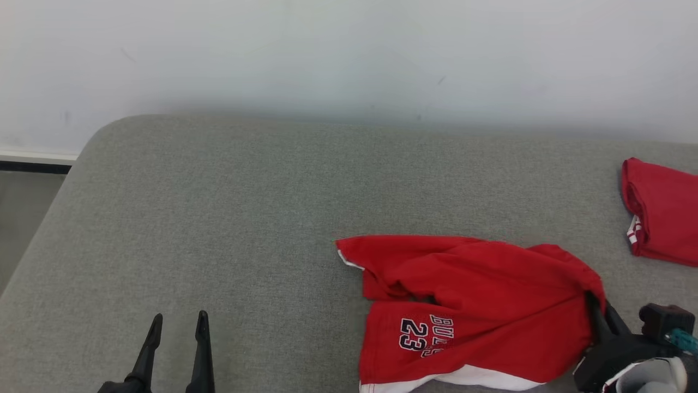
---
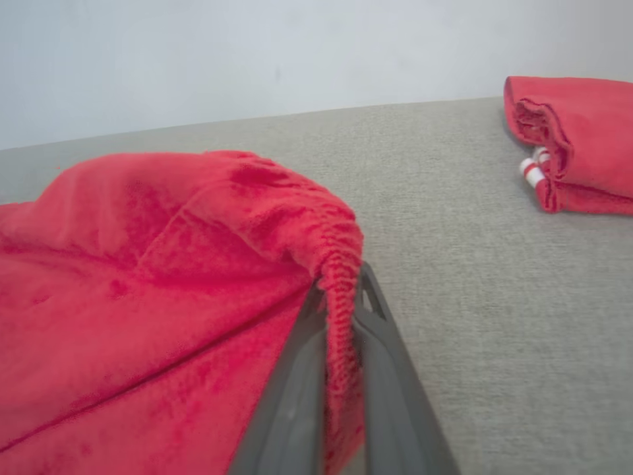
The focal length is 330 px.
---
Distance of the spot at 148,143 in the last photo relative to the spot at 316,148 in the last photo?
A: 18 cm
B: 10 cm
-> A: 18 cm
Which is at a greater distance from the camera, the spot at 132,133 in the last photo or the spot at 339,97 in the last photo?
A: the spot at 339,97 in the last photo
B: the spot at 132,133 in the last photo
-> A: the spot at 339,97 in the last photo
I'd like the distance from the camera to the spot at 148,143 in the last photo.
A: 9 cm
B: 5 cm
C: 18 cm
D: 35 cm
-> D: 35 cm
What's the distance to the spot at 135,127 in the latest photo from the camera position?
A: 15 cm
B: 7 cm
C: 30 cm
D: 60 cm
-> D: 60 cm
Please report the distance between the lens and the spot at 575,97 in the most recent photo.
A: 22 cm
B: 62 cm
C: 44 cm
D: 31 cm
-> A: 22 cm
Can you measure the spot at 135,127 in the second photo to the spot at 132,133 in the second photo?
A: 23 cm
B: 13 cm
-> A: 23 cm
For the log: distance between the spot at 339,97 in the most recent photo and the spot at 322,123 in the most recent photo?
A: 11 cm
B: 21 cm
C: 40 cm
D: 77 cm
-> B: 21 cm
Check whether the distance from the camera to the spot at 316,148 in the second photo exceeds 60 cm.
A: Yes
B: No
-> B: No
